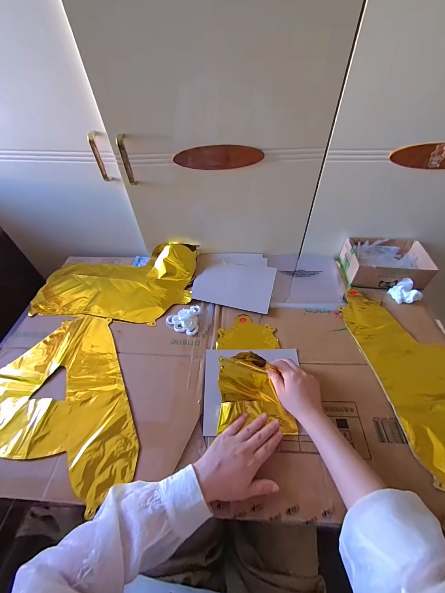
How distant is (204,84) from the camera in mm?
560

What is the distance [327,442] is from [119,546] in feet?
1.019

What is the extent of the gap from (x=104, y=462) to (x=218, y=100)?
0.785 meters

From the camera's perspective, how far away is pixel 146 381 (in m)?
0.501

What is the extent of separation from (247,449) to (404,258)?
627mm

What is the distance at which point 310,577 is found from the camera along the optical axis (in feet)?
1.397

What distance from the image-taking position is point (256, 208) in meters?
0.691

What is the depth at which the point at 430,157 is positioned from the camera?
20.37 inches

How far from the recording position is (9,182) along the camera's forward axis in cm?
84.0

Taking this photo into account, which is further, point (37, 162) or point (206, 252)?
point (37, 162)

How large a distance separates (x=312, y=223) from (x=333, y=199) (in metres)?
0.076

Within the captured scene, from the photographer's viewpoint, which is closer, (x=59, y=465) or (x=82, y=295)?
(x=59, y=465)

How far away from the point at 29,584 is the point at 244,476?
257mm

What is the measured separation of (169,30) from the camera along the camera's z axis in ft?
1.583

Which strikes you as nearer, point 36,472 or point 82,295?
point 36,472

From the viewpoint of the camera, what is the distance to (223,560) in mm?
463

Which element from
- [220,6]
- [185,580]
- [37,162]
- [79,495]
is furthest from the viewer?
[37,162]

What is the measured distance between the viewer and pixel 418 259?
64.4 cm

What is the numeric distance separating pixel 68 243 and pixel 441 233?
52.05 inches

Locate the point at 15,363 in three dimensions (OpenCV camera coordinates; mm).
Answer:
(-444, 144, 530)

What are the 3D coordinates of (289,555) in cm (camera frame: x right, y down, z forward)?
(12.0, 46.2, 44.1)

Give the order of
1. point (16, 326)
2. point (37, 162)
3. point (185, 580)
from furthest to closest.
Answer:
point (37, 162), point (16, 326), point (185, 580)

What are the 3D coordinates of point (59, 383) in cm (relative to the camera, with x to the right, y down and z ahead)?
(-32.4, 17.5, 49.3)
